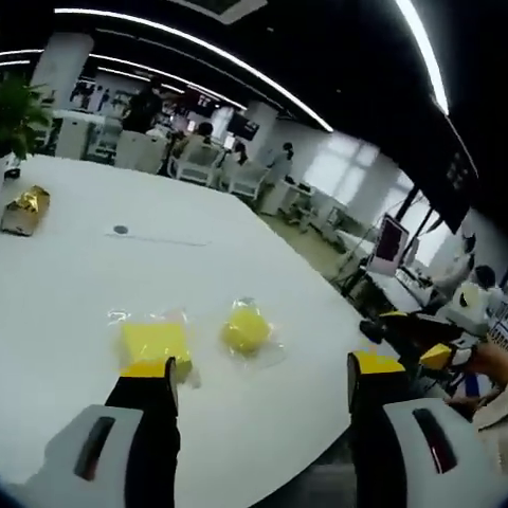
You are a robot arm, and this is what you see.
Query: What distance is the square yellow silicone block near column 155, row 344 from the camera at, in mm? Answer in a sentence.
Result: Looking through the camera, the square yellow silicone block near column 155, row 344 is about 250 millimeters away.
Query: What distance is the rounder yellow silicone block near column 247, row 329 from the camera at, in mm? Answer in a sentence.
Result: Looking through the camera, the rounder yellow silicone block near column 247, row 329 is about 367 millimeters away.
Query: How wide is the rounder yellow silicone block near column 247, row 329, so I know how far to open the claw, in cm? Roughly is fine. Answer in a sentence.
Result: Edge to edge, the rounder yellow silicone block near column 247, row 329 spans 7 centimeters.
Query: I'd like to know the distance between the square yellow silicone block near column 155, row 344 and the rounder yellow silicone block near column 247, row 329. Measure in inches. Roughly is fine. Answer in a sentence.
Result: The distance from the square yellow silicone block near column 155, row 344 to the rounder yellow silicone block near column 247, row 329 is 6 inches.
